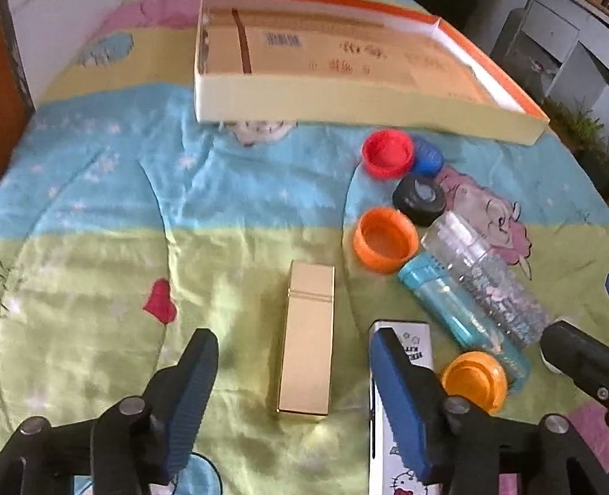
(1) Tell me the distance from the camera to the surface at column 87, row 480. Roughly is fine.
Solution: 3 in
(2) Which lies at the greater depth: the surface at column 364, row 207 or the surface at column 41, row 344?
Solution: the surface at column 364, row 207
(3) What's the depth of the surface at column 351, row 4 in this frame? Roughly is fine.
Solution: 14 in
